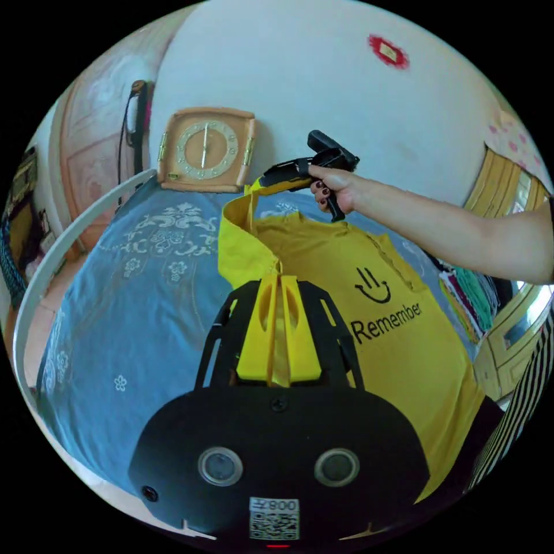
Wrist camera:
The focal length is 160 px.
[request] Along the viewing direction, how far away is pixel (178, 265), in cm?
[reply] Somewhere near 41.1 cm.
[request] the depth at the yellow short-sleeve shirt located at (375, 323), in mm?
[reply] About 434 mm.
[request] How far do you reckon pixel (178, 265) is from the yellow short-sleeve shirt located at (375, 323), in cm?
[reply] About 61.0 cm apart.
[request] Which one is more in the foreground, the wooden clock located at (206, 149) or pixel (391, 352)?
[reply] Pixel (391, 352) is the nearer one.
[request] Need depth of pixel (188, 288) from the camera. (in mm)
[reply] 371 mm.
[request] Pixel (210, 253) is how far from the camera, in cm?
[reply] Roughly 47.1 cm.
